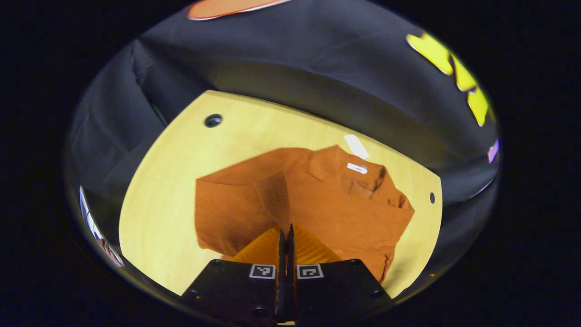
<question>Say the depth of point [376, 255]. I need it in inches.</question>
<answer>8.9in.</answer>
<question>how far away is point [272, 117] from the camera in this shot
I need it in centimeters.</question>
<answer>39.4cm.</answer>
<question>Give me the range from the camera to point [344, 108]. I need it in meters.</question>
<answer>0.316m.</answer>
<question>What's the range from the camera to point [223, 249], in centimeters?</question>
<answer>21.7cm.</answer>
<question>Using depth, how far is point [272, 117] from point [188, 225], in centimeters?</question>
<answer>38.2cm.</answer>
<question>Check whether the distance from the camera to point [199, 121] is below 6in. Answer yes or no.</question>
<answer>No.</answer>
